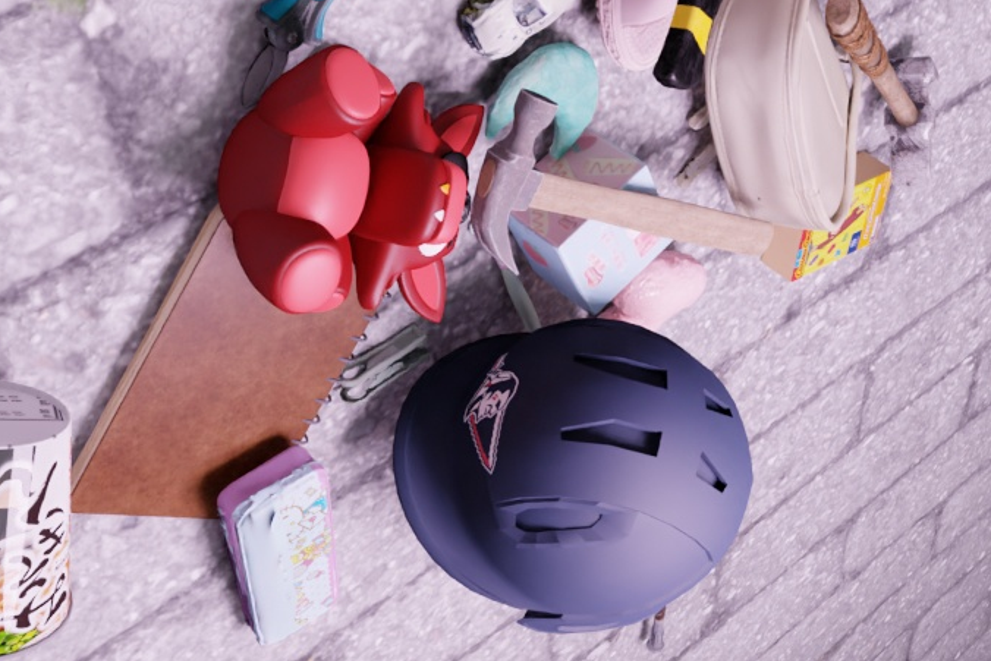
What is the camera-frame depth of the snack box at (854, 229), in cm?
131.2
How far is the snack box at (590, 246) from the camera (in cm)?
102.5
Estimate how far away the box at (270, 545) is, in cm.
99.1
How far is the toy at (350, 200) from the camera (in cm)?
83.9
